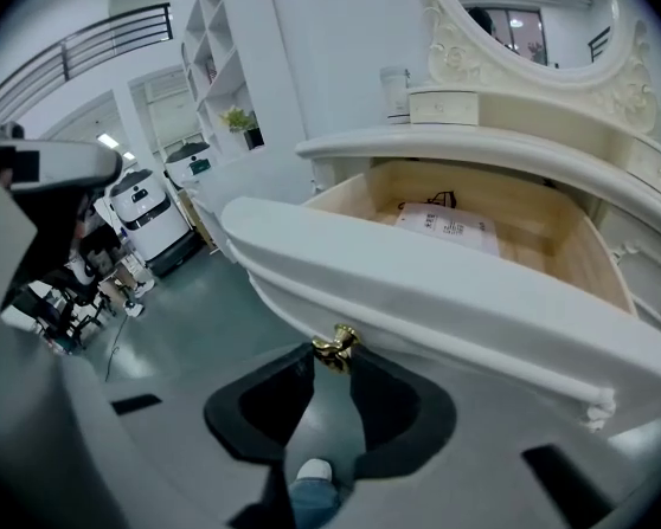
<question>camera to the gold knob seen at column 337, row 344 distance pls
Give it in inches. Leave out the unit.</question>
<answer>4.2</answer>
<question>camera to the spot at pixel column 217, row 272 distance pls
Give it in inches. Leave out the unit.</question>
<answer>54.1</answer>
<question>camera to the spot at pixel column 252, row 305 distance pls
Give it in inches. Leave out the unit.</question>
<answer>41.2</answer>
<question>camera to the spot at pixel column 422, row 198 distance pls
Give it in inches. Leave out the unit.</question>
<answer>11.5</answer>
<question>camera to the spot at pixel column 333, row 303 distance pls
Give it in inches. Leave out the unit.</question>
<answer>4.2</answer>
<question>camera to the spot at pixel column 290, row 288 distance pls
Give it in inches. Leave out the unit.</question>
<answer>4.5</answer>
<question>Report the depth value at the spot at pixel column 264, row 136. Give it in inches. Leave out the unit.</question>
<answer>26.8</answer>
